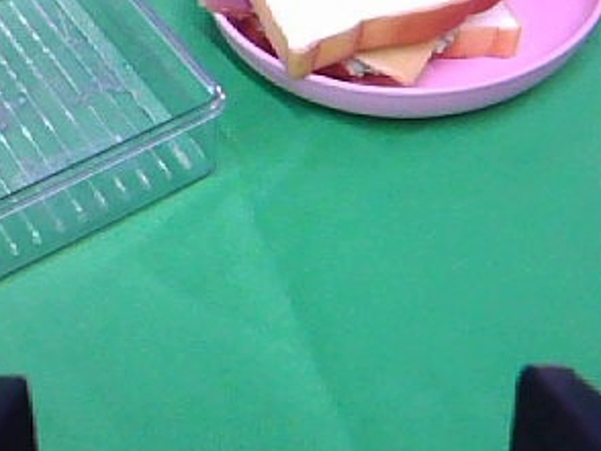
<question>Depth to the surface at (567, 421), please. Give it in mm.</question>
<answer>104</answer>
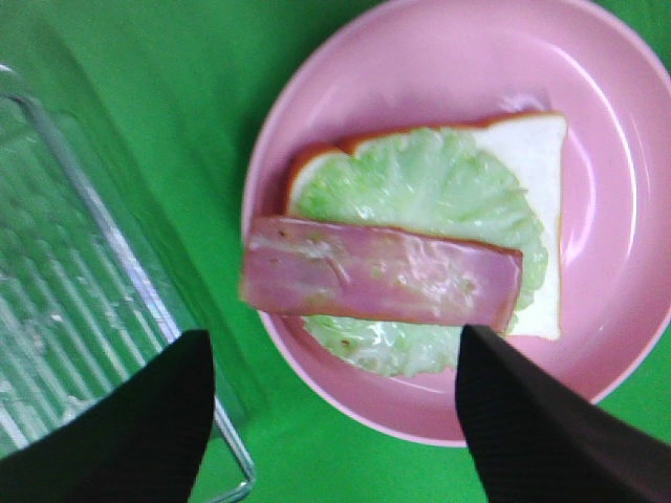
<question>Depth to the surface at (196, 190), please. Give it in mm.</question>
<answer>247</answer>
